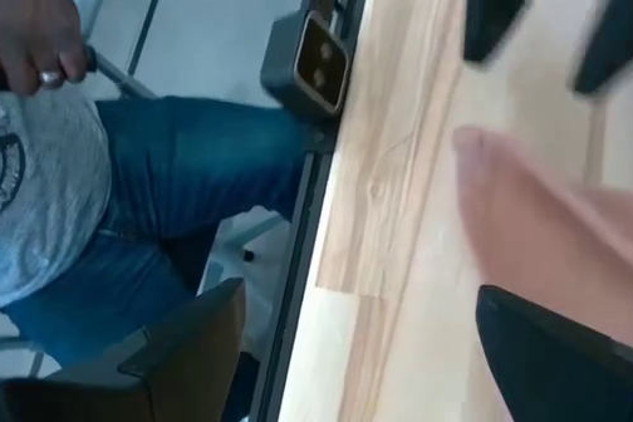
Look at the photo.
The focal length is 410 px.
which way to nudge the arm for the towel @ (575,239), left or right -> Right
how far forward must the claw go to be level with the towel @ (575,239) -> 7 cm
